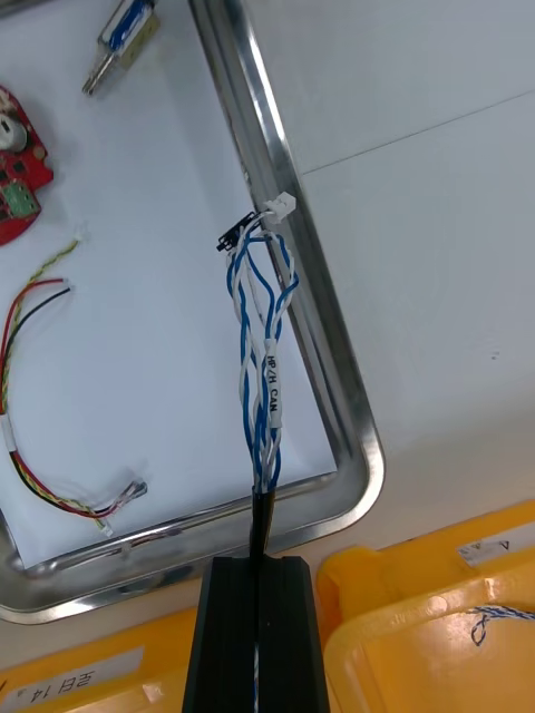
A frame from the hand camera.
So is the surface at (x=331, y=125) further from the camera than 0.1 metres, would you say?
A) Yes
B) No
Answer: A)
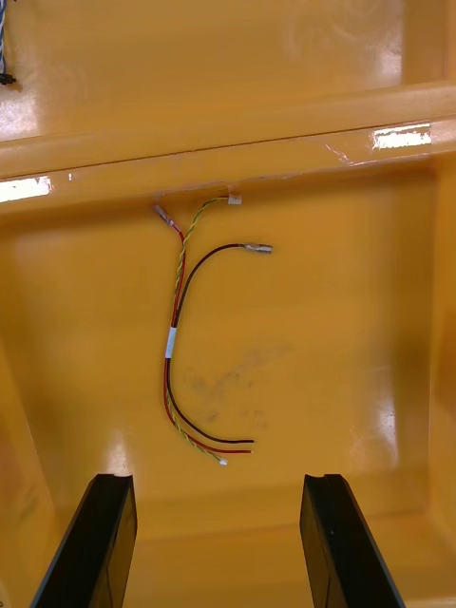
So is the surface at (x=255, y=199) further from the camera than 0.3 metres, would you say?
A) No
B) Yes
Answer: A)
